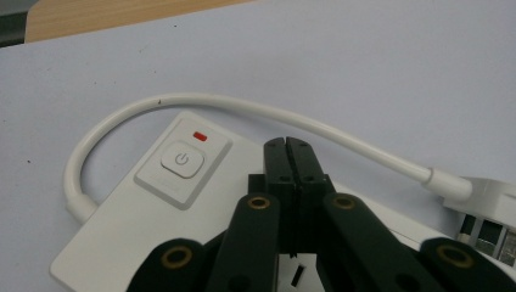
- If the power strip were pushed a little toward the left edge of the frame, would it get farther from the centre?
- yes
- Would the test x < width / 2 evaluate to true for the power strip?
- yes
